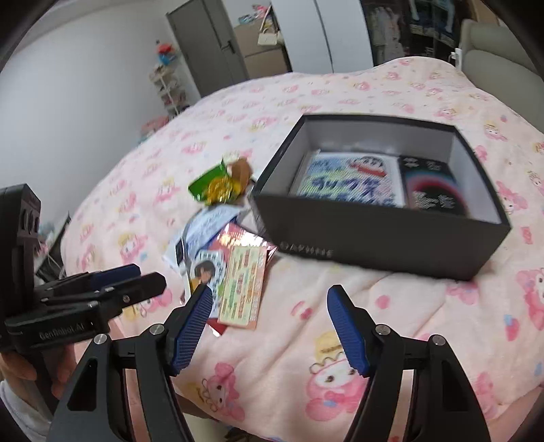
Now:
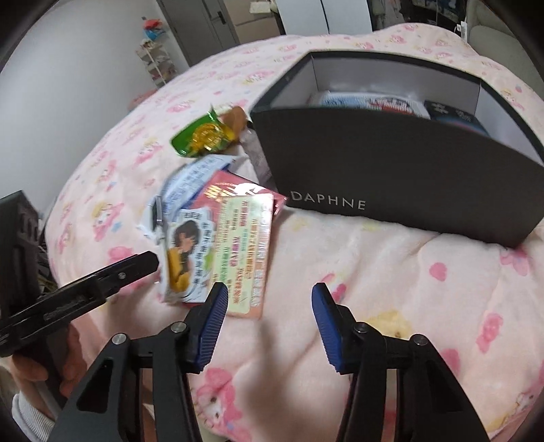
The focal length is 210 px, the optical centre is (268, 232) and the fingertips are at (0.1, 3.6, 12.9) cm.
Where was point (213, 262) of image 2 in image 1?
[224, 290]
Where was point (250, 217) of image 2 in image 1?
[251, 261]
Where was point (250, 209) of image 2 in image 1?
[251, 255]
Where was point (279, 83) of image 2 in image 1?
[273, 160]
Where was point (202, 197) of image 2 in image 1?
[217, 242]
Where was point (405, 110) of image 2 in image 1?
[377, 170]
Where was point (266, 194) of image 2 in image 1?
[263, 244]
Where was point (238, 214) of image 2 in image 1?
[242, 258]
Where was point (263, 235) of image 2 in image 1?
[259, 273]
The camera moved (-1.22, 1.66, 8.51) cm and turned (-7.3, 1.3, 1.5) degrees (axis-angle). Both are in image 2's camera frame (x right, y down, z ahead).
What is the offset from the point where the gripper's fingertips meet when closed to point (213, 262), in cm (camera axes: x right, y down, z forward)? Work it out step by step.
Match in image 1: (224, 290)
Lens distortion: small
Corrected for the turn = (224, 290) rotated by (7.3, -1.3, -1.5) degrees = (221, 263)
Disparity in x = 221 - 213 = 8 px, too small to triangulate
Estimated depth ≈ 18.8 cm
Right of the camera ≈ -5.1 cm
Down from the camera ≈ 2.8 cm
From the fingertips = (right, down, depth) - fingertips = (-5.1, 2.8, 18.8) - (0.1, 3.6, 12.9) = (-5.2, -0.8, 5.9) cm
Between the fingers? no
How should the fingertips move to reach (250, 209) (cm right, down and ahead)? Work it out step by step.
Match in image 1: (251, 255)
Lens distortion: small
Corrected for the turn = (251, 255) rotated by (7.3, -1.3, -1.5) degrees = (247, 229)
Disparity in y = 229 - 209 = 20 px
Pixels from centre = 229 - 232 = -3 px
Depth = (focal length * move down - pixels from centre * move ahead) / disparity = (210 * 1.66 - (-3) * 8.51) / 20 = (348.6 - (-25.53)) / 20 = 374.13 / 20 = 18.7 cm
Right of the camera = (x - centre x) * depth / focal length = (250 - 268) * 18.7 / 210 = -1.6 cm
Down from the camera = (y - centre y) * depth / focal length = (209 - 232) * 18.7 / 210 = -2.0 cm
From the fingertips = (right, down, depth) - fingertips = (-1.6, -2.0, 18.7) - (0.1, 3.6, 12.9) = (-1.7, -5.6, 5.8) cm
Between the fingers? no
